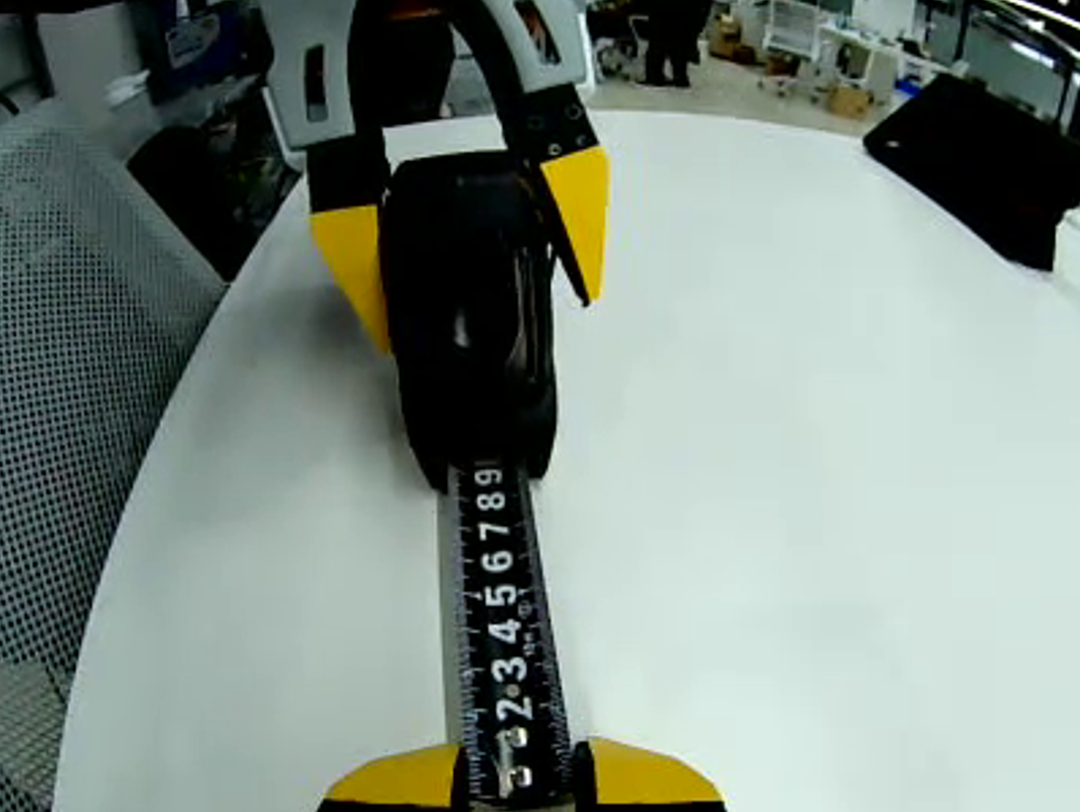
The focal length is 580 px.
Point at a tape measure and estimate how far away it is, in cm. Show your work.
Pixel: (508, 669)
Endpoints: (457, 641), (548, 629)
Size in pixels = √((548 - 457)² + (641 - 629)²) = 92 px
Physical size ≈ 2.2 cm
Depth = focal length · physical size / size in pixels = 580 · 2.2 / 92 = 13.9 cm
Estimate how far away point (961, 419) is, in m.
0.20
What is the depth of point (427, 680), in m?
0.14
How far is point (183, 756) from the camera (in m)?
0.12
